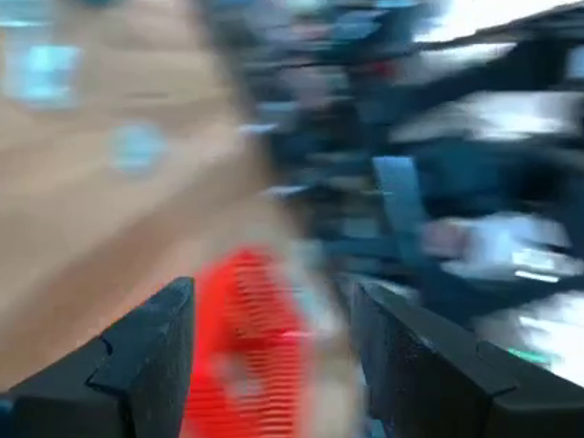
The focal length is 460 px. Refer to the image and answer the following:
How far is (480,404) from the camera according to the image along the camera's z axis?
0.208 feet

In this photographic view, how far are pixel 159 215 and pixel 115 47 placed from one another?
0.16m

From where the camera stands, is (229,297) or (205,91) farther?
(205,91)

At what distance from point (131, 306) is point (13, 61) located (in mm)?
167

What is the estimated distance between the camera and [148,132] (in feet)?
1.26

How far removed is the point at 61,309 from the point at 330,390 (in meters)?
0.40

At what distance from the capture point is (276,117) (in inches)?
30.48

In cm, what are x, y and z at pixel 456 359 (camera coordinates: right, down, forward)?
(2.5, 2.1, 7.2)

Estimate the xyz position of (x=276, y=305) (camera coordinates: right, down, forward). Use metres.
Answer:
(-0.015, 0.077, 0.413)

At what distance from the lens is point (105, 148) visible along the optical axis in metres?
0.32

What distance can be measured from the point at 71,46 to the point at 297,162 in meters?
0.46

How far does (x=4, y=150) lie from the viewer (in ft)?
0.77

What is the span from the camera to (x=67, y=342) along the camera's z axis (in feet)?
0.74

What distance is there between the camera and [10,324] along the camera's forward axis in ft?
0.66

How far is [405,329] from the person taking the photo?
0.08 m

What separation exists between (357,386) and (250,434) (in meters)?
0.39

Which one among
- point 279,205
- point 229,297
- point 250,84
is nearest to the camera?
point 229,297

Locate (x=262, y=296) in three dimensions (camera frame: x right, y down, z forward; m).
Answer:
(-0.028, 0.069, 0.407)

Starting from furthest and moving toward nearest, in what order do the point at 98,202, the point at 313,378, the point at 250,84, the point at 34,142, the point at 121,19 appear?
the point at 250,84, the point at 313,378, the point at 121,19, the point at 98,202, the point at 34,142

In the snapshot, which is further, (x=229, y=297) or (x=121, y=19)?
(x=121, y=19)

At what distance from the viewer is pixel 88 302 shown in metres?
0.25

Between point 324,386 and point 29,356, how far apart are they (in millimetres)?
399

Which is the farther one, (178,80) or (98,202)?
(178,80)
